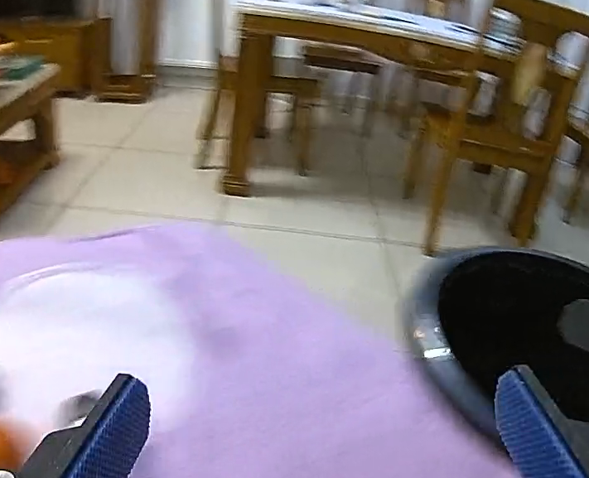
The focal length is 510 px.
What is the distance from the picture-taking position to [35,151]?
218.8cm

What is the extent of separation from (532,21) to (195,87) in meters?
2.657

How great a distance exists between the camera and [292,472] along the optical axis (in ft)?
0.772

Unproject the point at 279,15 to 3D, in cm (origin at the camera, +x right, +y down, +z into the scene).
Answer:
(-6.3, -83.0, 177.2)

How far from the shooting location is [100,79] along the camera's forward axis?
3.178 m

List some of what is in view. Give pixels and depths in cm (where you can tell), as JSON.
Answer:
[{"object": "tiled floor", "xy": [169, 186], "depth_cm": 220.9}, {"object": "dining table", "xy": [376, 37], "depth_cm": 179.3}, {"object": "purple cloth", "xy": [335, 354], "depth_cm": 31.4}, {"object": "black bin", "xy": [509, 329]}]

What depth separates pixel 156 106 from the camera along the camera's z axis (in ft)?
10.445

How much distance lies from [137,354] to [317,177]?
222.8 cm

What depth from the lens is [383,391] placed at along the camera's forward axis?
28.5cm

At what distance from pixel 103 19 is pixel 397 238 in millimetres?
2478

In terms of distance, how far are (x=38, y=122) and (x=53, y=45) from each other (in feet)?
3.846

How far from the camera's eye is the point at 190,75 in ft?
11.845

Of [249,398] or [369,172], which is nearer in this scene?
[249,398]

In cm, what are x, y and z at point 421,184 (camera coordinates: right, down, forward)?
(64.6, -28.1, 255.0)

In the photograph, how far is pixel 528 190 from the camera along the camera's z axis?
201.4cm

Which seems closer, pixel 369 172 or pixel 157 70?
pixel 369 172

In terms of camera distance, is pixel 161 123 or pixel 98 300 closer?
pixel 98 300

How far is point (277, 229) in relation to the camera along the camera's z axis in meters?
2.011
